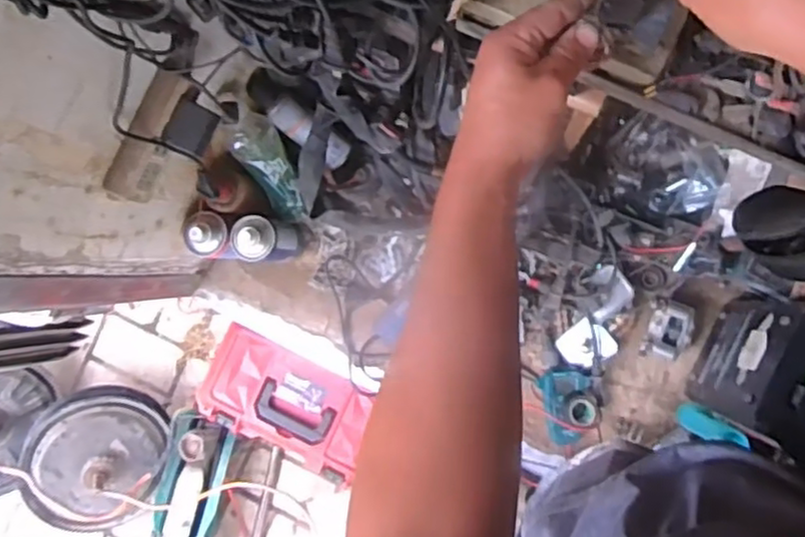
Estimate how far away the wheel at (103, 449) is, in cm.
130.8
